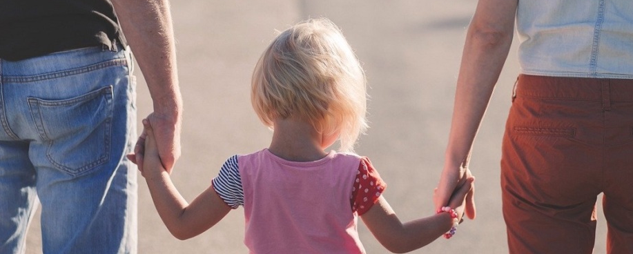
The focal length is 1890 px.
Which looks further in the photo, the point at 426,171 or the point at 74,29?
the point at 426,171

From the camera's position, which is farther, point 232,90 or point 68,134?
point 232,90

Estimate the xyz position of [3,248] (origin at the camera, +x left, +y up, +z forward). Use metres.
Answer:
(0.92, -0.36, 5.54)

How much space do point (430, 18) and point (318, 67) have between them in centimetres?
1807

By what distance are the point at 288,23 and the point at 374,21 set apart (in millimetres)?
1966

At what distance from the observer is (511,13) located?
5.62 m

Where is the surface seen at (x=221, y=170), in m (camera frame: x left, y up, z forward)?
(0.26, -0.12, 5.17)

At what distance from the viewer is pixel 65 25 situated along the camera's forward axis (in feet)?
17.1

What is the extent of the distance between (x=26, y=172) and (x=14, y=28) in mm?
520

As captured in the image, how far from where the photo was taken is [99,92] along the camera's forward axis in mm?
5340

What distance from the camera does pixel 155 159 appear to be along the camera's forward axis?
215 inches

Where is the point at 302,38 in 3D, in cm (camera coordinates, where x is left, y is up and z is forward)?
(4, 25, 528)

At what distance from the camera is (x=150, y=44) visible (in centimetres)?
539

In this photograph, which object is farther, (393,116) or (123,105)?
(393,116)

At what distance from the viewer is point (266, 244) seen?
5183 mm

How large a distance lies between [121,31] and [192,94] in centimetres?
1135

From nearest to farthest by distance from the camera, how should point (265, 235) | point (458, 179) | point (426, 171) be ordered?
1. point (265, 235)
2. point (458, 179)
3. point (426, 171)

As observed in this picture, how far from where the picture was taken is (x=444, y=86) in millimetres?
16804

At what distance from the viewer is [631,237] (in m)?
5.39

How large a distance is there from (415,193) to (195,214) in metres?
6.71

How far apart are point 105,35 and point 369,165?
85 centimetres

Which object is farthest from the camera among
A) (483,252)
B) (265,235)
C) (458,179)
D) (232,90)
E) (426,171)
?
(232,90)

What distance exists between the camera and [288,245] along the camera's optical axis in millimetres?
5156
